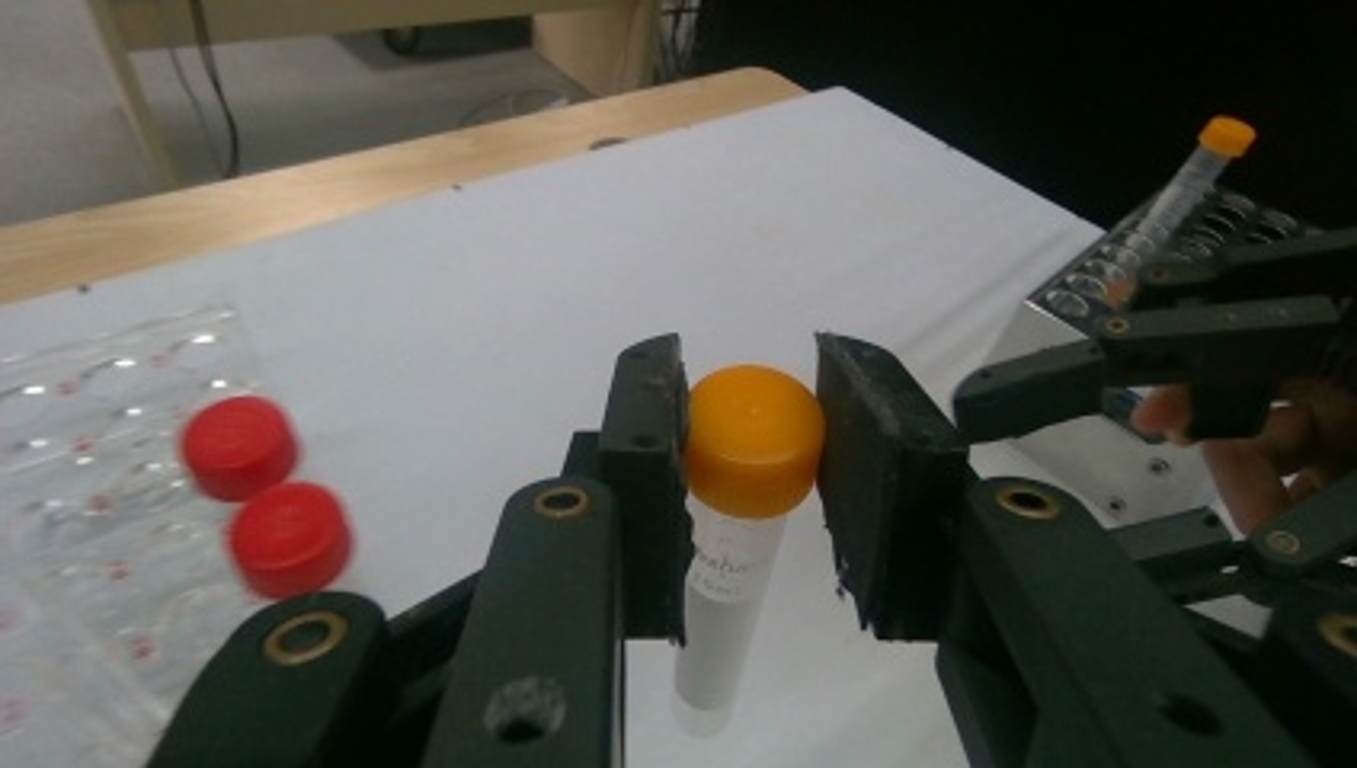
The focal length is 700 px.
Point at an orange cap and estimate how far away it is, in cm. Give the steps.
Location: (756, 420)
Edge pixels: (749, 517), (760, 367)
Size in pixels = √((760 − 749)² + (517 − 367)²) = 150 px
Actual size ≈ 2.3 cm
Depth = focal length × actual size ÷ size in pixels = 700 × 2.3 ÷ 150 = 10.7 cm
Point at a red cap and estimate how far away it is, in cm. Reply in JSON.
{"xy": [289, 526], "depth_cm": 13.1}
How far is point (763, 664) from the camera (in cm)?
25.6
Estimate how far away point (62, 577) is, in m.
0.174
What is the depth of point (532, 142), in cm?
53.6
